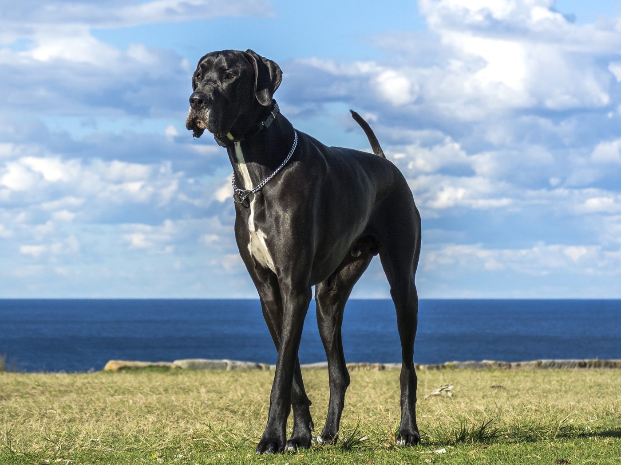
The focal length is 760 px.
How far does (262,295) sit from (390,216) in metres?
1.52

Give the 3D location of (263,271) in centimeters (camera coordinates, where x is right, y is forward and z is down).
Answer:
(-35, 566, 29)

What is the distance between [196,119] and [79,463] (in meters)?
2.62

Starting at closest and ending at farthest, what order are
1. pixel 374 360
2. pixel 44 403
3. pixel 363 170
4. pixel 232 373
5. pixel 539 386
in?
pixel 363 170 < pixel 44 403 < pixel 539 386 < pixel 232 373 < pixel 374 360

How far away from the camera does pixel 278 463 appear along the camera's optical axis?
4.96 m

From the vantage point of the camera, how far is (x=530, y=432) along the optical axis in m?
6.65

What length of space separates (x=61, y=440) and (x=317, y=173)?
3.08 m

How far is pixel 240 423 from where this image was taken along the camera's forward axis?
7660 mm

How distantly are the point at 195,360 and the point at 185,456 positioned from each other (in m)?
11.6

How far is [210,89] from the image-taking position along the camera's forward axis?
519 centimetres

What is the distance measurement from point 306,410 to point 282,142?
200cm

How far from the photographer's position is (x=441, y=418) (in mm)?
7754

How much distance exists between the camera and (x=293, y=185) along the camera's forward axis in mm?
5440

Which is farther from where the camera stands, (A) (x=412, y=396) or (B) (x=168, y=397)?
(B) (x=168, y=397)

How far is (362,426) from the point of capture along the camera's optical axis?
7.31 meters

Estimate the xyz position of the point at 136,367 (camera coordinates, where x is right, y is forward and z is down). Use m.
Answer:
(-3.70, 16.17, 2.88)

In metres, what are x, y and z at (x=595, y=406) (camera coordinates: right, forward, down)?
(3.28, 8.81, 2.00)

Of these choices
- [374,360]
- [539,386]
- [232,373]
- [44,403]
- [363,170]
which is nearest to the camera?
[363,170]

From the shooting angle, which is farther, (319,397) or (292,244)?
(319,397)

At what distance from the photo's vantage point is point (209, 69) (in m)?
5.39

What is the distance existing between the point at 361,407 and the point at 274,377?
444cm

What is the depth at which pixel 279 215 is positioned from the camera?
5.37m

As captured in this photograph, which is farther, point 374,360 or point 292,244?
point 374,360
